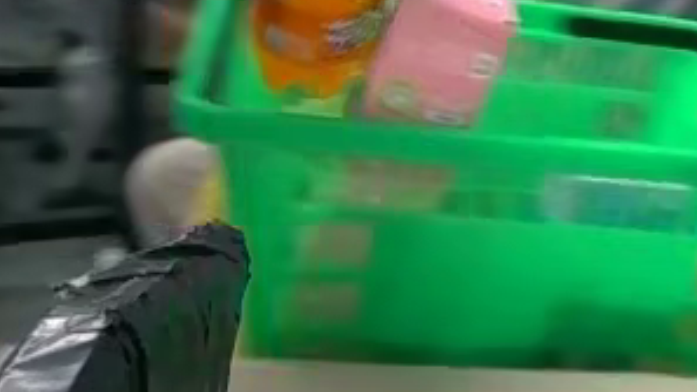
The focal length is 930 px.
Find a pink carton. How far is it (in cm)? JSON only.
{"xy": [440, 57], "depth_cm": 49.6}
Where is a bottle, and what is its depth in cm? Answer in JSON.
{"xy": [315, 29], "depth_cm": 48.0}
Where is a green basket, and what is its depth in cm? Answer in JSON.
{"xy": [644, 193], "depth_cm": 55.2}
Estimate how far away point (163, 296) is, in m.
0.078
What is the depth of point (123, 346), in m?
0.070
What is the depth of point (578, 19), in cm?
78.1
